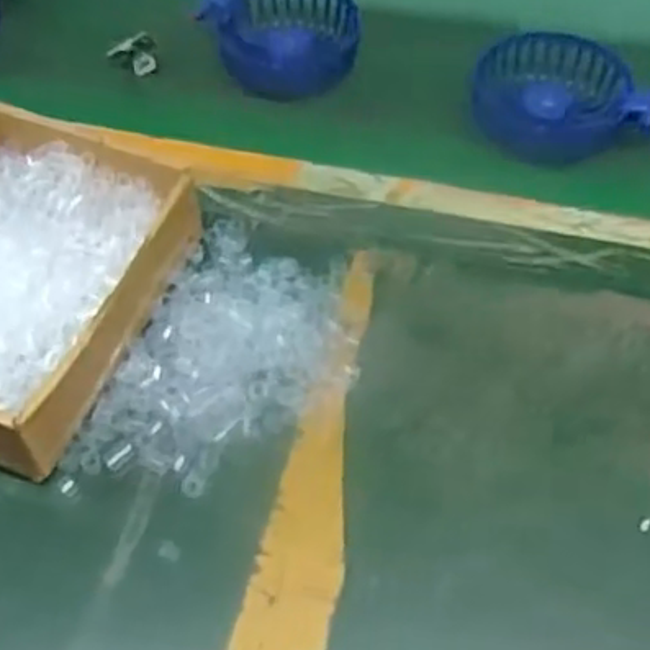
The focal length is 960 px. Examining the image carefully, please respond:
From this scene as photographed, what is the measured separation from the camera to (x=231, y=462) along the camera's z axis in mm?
441

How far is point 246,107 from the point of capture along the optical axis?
633mm

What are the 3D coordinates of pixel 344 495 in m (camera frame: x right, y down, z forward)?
(0.008, 0.075, 0.432)

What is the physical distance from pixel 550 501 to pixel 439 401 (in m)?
0.066

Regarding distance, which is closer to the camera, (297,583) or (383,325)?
(297,583)

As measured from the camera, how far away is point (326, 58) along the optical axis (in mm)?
590

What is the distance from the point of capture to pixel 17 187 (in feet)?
1.577

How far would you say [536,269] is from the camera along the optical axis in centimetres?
49.5

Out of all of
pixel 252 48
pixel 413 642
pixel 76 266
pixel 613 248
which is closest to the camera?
pixel 413 642

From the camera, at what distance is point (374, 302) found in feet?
1.592

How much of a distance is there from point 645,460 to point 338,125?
31.2 cm

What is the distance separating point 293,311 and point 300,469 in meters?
0.081

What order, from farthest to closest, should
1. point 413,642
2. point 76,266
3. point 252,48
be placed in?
point 252,48, point 76,266, point 413,642

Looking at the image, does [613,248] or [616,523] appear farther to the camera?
[613,248]

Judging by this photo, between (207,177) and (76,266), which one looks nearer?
(76,266)

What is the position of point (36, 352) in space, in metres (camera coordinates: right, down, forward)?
(-0.127, 0.012, 0.418)

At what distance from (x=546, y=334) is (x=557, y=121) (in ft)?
0.476

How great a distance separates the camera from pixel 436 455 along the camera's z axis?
44.3 centimetres

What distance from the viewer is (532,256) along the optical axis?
500mm

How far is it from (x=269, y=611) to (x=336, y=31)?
1.160ft

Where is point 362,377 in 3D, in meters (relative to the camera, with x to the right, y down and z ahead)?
(0.018, 0.025, 0.462)

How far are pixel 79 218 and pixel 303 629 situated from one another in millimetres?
222

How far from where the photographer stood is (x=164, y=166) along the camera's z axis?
18.82 inches
